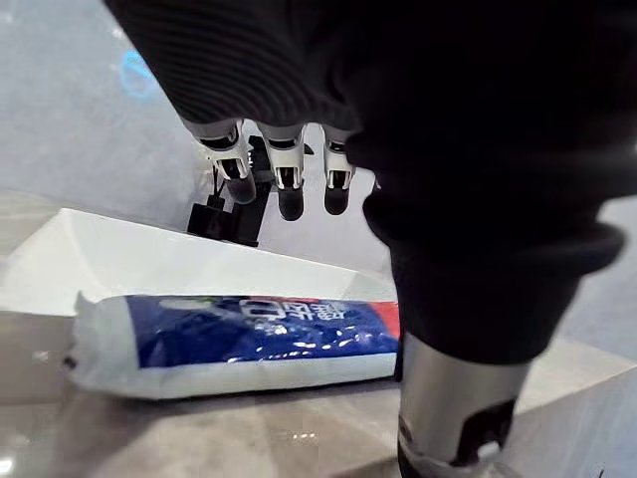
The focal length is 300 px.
What's the distance from my viewpoint to the tube at [239, 339]? Answer in centimetres. 7.9 centimetres
